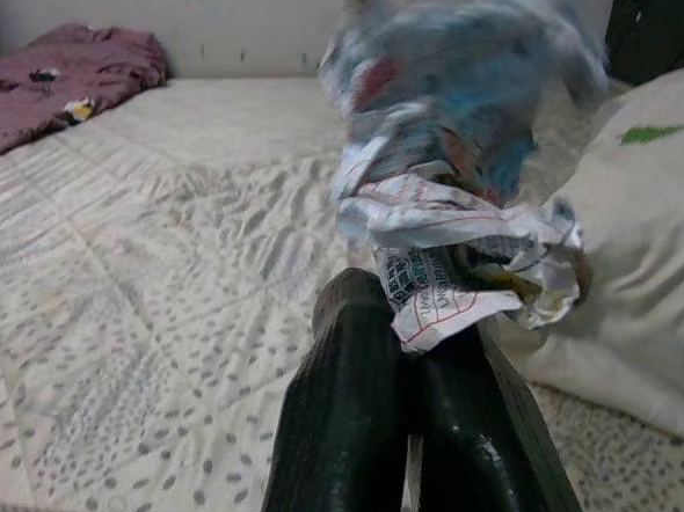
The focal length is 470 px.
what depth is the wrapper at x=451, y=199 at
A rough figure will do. 0.08 m.
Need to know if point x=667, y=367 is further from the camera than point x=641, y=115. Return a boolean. False
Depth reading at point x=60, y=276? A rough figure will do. 0.46 m.
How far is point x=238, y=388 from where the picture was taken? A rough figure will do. 0.31 m.
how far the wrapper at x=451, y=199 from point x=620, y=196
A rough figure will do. 0.26 m.
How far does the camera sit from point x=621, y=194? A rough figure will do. 0.28 m.
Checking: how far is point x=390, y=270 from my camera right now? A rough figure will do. 0.07 m.
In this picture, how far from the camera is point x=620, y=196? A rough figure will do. 0.28 m.
